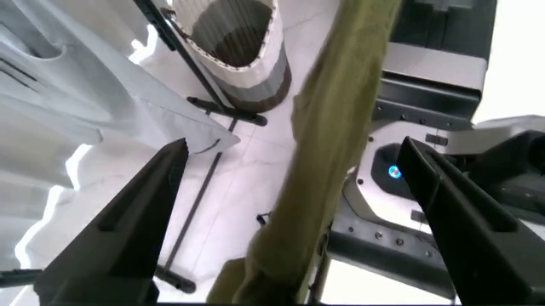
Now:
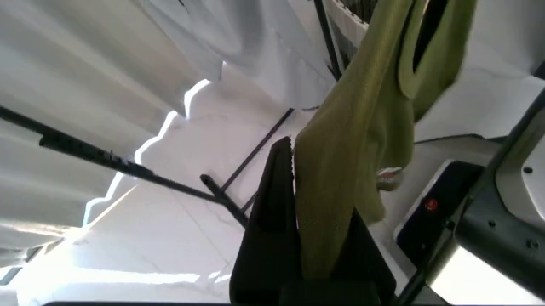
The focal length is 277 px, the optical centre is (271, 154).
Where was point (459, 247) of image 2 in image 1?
[331, 260]
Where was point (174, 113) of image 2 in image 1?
[58, 187]
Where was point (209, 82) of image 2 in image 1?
[91, 146]
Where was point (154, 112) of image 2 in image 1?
[30, 194]
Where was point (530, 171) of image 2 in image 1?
[362, 182]
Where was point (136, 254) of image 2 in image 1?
out of view
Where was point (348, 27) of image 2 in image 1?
[216, 70]
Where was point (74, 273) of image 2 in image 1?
out of view
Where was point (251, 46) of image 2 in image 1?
[121, 112]
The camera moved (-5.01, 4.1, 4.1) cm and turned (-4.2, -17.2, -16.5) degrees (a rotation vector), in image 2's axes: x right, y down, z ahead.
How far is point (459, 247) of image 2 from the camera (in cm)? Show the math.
In image 1: (331, 260)
Lens distortion: small
With the camera's turn undone = (331, 260) rotated by (4.2, 17.2, 16.5) degrees = (389, 273)
Disparity in x = 389 - 459 = -70 px
Pixels from centre = 389 - 271 = 118 px
Depth = (focal length · move right - pixels from centre · move ahead) / disparity = (277 · (-5.01) - 118 · 4.1) / (-70) = (-1387.77 - 483.8) / (-70) = -1871.57 / (-70) = 26.7 cm
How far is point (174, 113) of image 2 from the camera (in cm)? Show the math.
In image 1: (58, 187)
Lens distortion: small
With the camera's turn undone = (58, 187) rotated by (4.2, 17.2, 16.5) degrees = (169, 122)
Disparity in y = 122 - 113 = 9 px, too small to triangulate
Depth by eye ≈ 145.4 cm
